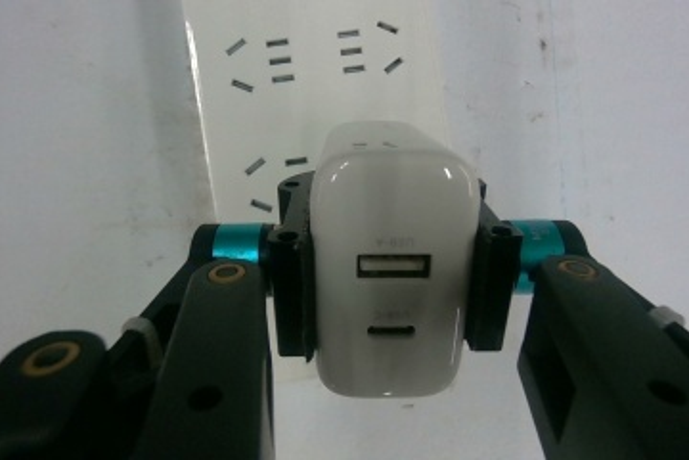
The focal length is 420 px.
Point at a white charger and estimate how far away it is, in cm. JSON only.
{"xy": [393, 278], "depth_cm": 8.1}
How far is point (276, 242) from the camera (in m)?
0.078
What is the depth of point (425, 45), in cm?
14.9
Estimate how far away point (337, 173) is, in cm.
7.6
